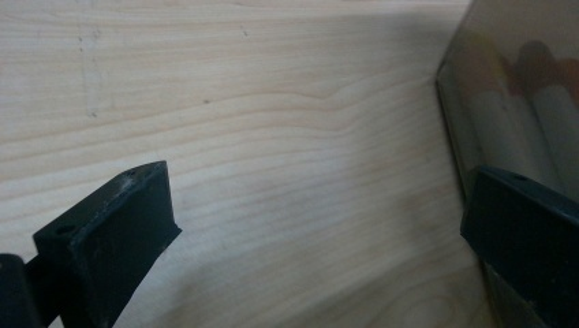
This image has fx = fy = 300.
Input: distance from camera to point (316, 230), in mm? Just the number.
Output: 128
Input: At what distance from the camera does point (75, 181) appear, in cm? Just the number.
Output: 12.6
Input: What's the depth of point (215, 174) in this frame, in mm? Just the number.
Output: 137
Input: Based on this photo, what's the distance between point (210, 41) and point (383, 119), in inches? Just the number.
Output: 4.7
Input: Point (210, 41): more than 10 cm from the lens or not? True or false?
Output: true
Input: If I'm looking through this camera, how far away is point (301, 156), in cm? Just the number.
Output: 14.9
